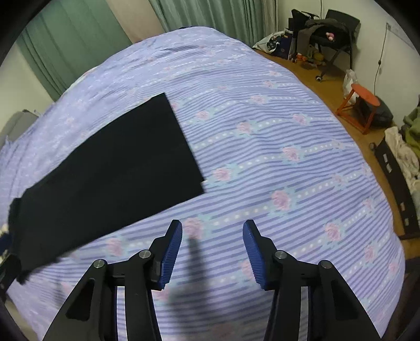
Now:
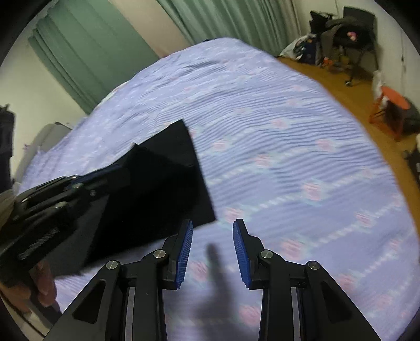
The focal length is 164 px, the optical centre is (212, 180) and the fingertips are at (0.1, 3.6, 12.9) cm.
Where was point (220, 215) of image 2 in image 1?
[207, 175]
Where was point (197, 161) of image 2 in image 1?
[181, 129]
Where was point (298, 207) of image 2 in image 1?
[279, 165]
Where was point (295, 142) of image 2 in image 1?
[273, 114]
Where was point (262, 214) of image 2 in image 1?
[248, 171]
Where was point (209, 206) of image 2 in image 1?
[195, 169]
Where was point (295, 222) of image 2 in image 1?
[279, 176]
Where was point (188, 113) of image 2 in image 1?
[169, 89]
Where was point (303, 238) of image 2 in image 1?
[288, 189]
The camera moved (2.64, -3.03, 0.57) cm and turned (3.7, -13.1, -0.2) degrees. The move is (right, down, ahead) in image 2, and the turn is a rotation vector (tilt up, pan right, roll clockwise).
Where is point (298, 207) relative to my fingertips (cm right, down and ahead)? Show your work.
Same point in image 1: (279, 165)
Lens distortion: too large to triangulate
Estimated depth ≈ 13.4 cm
Right of the camera ≈ 7.9 cm
Down from the camera ≈ 2.6 cm
From the fingertips = (right, down, depth) − fingertips = (7.9, 2.6, 13.4) − (0.1, 3.6, 12.9) = (7.8, -1.0, 0.5) cm
Between the fingers? no
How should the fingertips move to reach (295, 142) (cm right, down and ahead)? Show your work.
Same point in image 1: (273, 114)
Lens distortion: significant, but it mostly cancels in the depth
Corrected for the turn = (273, 114) rotated by (-3.7, 13.1, 0.2) degrees = (318, 119)
Parallax in x = 318 − 295 = 23 px
Pixels from centre = 318 − 212 = 106 px
Depth = (focal length × move right − pixels from centre × move ahead) ÷ parallax = (164 × 2.64 − 106 × 0.57) ÷ 23 = (432.96 − 60.42) ÷ 23 = 372.54 ÷ 23 = 16.2 cm
Right of the camera ≈ 9.3 cm
Down from the camera ≈ -4.2 cm
From the fingertips = (right, down, depth) − fingertips = (9.3, -4.2, 16.2) − (0.1, 3.6, 12.9) = (9.2, -7.8, 3.3) cm
Between the fingers? no
